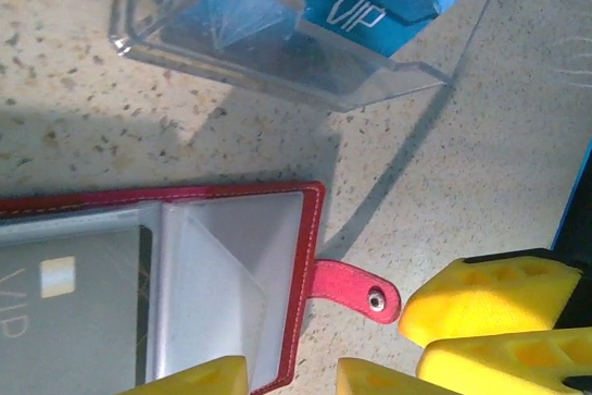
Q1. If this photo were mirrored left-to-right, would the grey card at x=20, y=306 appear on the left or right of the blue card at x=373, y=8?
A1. right

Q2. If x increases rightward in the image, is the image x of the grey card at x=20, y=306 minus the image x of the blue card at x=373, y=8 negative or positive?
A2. negative

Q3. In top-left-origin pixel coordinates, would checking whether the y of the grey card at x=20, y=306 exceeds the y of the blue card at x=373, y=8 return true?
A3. yes

